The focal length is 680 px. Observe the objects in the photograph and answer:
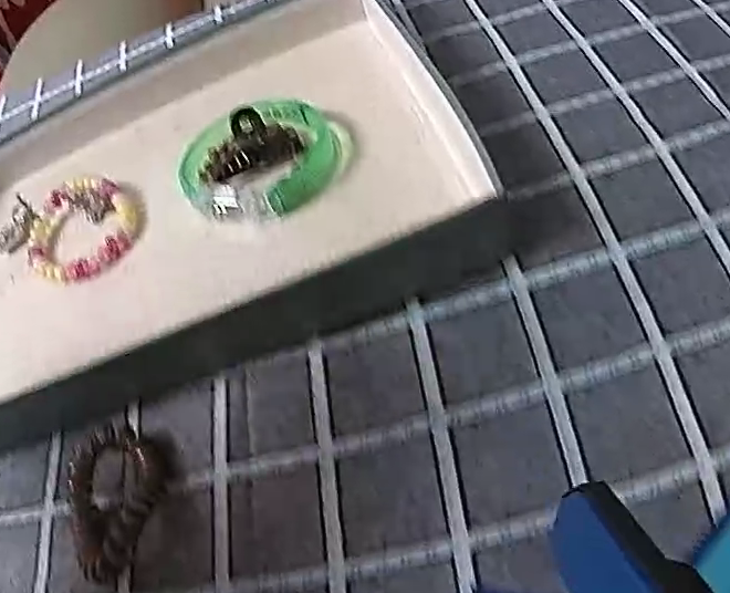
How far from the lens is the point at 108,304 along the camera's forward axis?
0.30 m

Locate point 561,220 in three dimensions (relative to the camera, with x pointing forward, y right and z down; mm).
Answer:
(257, 77, -29)

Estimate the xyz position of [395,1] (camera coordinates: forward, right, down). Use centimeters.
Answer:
(39.0, 2.3, -18.0)

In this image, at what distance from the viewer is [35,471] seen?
0.840ft

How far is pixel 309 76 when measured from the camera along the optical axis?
361 millimetres

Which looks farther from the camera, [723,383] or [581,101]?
[581,101]

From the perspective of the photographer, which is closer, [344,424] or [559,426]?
[559,426]

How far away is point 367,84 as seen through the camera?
1.124 feet

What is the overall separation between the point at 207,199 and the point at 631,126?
19.2cm

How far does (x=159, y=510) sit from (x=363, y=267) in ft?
0.37

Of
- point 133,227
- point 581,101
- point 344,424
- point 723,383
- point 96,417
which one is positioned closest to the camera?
point 723,383

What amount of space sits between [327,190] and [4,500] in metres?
0.20

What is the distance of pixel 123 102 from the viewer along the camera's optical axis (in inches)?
15.04

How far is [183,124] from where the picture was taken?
0.37m

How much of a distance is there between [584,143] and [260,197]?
143 mm

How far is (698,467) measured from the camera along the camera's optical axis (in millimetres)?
186

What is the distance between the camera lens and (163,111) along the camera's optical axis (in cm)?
38.9

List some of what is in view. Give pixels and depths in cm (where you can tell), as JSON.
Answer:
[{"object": "beige-lined tray", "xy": [427, 74], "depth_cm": 28.9}, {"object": "green bangle", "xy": [269, 157]}, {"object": "brown bead bracelet", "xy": [121, 500]}]
